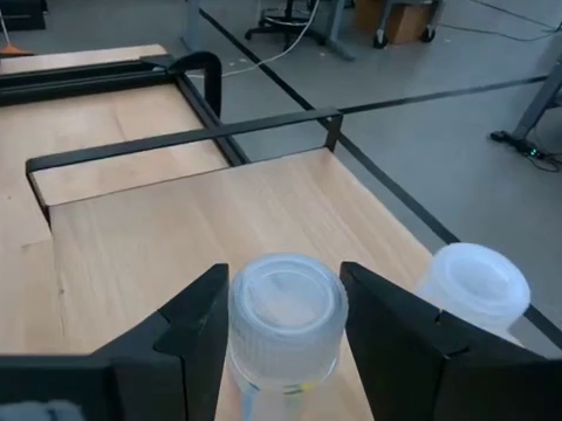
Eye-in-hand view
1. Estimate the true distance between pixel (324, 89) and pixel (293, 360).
105.5 inches.
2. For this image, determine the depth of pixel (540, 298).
59.2 inches.
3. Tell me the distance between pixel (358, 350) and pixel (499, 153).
97.8 inches.
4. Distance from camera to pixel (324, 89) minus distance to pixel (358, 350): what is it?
99.3 inches.
